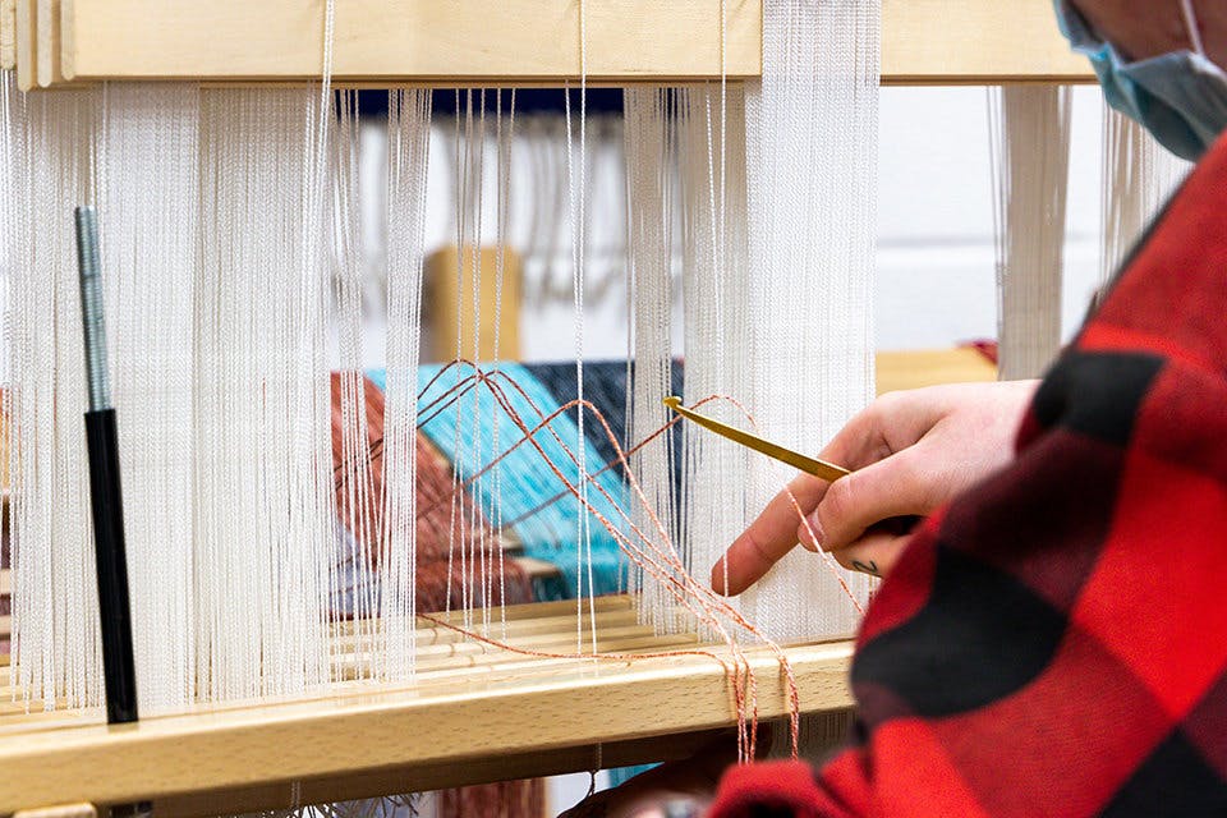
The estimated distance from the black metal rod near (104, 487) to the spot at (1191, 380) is 420 mm.
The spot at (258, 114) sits 904 mm from the camera.
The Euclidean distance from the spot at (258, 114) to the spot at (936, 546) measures 399 mm.
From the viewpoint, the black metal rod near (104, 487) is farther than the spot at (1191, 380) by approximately 202 mm.
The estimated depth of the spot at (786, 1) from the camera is 952 mm.
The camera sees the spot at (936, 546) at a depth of 641 mm.
